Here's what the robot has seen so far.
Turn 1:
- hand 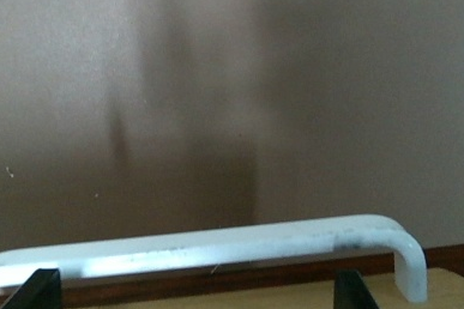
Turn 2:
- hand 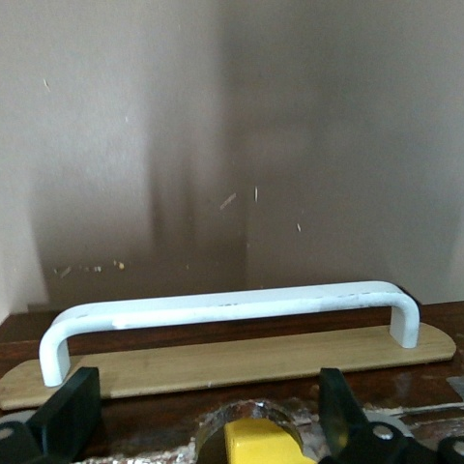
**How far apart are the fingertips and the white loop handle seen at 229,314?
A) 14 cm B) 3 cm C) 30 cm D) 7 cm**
B) 3 cm

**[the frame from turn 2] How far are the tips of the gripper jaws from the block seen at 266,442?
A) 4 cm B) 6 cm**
A) 4 cm

